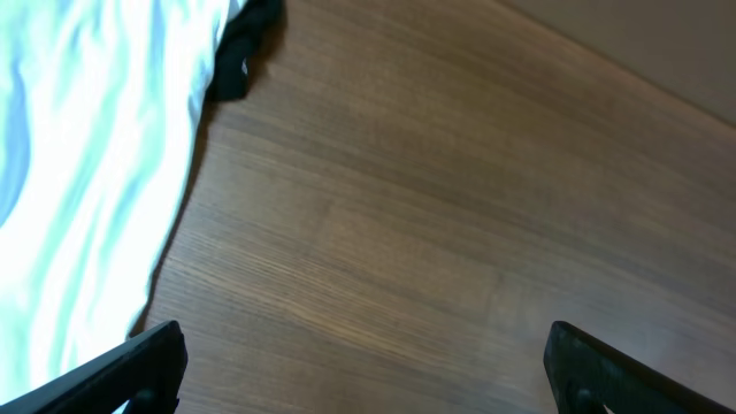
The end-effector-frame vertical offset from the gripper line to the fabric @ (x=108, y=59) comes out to 5 cm up.
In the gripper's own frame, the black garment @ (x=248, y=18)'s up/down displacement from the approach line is 8 cm up.
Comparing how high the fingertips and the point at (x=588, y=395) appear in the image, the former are higher.
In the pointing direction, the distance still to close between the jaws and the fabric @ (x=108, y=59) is 22 cm.
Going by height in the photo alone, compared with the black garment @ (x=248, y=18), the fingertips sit lower.
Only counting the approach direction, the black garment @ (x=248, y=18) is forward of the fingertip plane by 27 cm.
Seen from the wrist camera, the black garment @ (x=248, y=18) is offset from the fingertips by 10 cm left.
